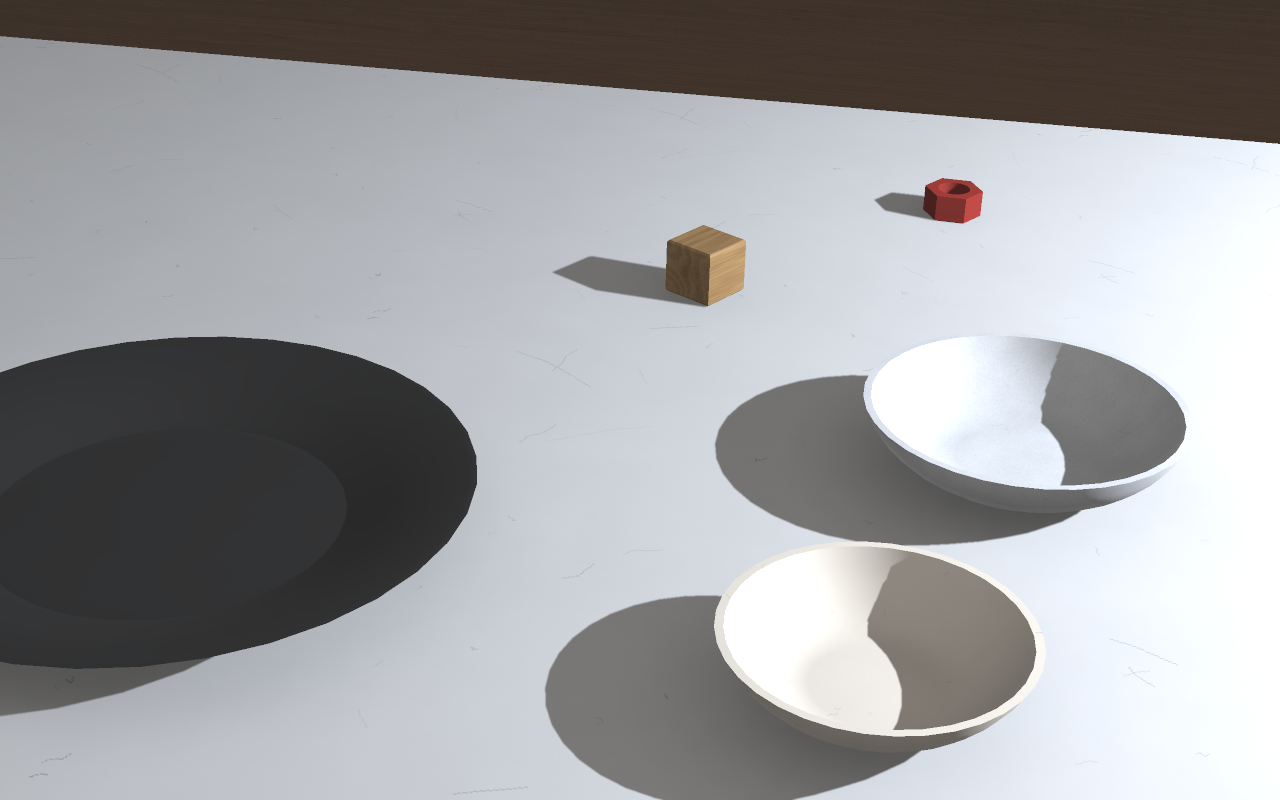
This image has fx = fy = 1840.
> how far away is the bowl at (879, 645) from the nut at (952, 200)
In the real scene, the nut at (952, 200) and the bowl at (879, 645) are separated by 381 millimeters, point to point.
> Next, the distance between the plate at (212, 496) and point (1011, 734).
Straight-line distance, the plate at (212, 496) to point (1011, 734): 305 millimeters.
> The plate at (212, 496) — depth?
From where the picture was taken, the plate at (212, 496) is about 690 millimeters away.
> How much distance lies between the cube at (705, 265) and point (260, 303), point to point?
A string stretched from the cube at (705, 265) to point (260, 303) would measure 205 millimeters.
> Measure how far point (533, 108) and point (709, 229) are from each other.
In the real scene, point (533, 108) and point (709, 229) are separated by 254 millimeters, point to point.
